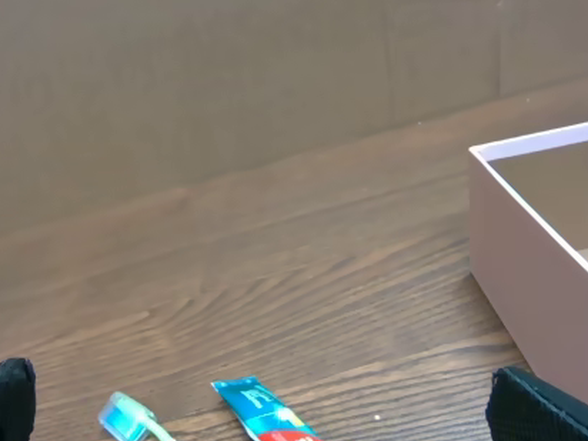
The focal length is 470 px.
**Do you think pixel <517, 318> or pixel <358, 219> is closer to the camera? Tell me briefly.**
Closer: pixel <517, 318>

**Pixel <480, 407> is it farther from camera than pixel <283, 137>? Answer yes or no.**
no

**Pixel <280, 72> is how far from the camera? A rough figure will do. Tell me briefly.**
Depth: 55 centimeters.

